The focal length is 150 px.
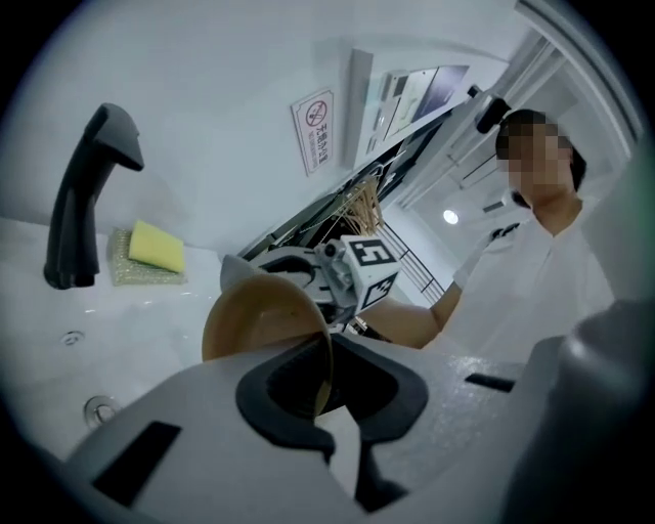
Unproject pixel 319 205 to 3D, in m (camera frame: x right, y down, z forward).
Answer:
(-0.026, -0.217, 0.600)

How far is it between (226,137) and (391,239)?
5638 mm

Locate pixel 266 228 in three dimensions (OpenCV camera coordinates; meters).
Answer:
(-0.217, -0.110, 0.535)

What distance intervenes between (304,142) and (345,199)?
32.7cm

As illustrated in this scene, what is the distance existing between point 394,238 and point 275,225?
535.6cm

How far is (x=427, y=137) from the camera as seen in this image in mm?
2912

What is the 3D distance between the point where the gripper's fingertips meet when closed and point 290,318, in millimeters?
44

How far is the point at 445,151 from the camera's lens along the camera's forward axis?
3.004 metres

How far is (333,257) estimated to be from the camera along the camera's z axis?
200 millimetres

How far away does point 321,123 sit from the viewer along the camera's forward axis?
317 mm

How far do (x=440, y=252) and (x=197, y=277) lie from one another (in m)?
6.271

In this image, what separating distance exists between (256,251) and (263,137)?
39.3 centimetres

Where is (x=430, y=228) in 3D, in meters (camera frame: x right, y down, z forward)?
(3.808, -1.108, 4.980)

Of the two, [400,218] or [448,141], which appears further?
[400,218]

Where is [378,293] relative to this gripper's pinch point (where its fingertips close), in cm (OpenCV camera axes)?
(5.9, -0.9, 8.0)

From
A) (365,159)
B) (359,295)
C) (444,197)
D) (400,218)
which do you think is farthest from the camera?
(400,218)

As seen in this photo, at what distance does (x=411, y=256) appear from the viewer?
4939 millimetres

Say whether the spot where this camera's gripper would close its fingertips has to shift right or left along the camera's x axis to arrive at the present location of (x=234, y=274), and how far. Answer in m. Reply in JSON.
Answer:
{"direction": "left", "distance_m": 0.094}

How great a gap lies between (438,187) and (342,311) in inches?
232.66

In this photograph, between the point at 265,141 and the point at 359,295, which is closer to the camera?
the point at 359,295

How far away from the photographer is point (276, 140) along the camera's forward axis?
0.921 feet

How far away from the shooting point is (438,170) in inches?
141.36

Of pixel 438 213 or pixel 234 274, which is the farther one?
pixel 438 213

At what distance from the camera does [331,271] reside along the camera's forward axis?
195 mm

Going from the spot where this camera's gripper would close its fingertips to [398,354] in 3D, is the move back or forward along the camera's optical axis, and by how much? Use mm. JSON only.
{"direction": "back", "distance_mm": 43}

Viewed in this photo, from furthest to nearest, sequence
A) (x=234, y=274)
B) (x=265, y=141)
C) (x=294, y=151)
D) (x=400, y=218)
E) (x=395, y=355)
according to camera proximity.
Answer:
(x=400, y=218)
(x=294, y=151)
(x=265, y=141)
(x=234, y=274)
(x=395, y=355)

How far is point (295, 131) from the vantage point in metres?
0.290
